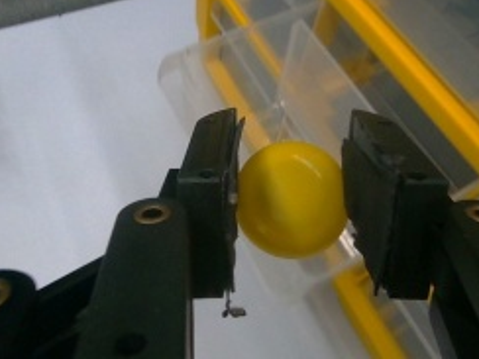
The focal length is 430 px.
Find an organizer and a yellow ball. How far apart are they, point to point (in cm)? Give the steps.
Organizer: pixel (452, 10), depth ≈ 16.6 cm
Yellow ball: pixel (289, 197), depth ≈ 8.5 cm
Difference in the image plane ≈ 9.3 cm
Depth difference = 16.6 - 8.5 = 8.1 cm
Straight-line distance = √(difference in the image plane² + depth difference²) = √(9.3² + 8.1²) = 12.3 cm
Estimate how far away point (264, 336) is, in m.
0.316
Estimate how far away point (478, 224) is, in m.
0.065
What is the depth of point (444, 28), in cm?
17.2
